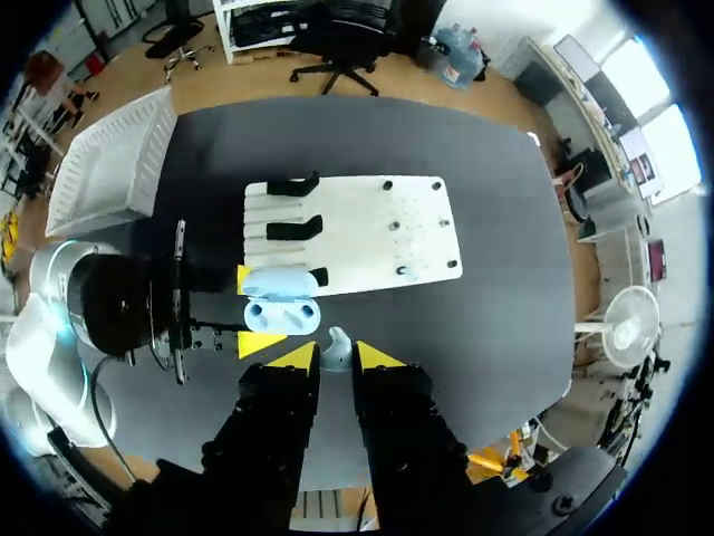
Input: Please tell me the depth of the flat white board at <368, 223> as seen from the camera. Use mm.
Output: 310
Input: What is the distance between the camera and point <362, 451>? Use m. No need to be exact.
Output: 0.26
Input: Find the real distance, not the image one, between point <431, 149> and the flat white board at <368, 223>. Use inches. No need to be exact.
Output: 7
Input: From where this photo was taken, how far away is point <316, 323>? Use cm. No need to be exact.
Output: 15
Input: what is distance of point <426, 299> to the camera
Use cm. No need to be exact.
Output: 31
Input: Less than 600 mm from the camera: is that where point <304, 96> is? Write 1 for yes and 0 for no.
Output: 1
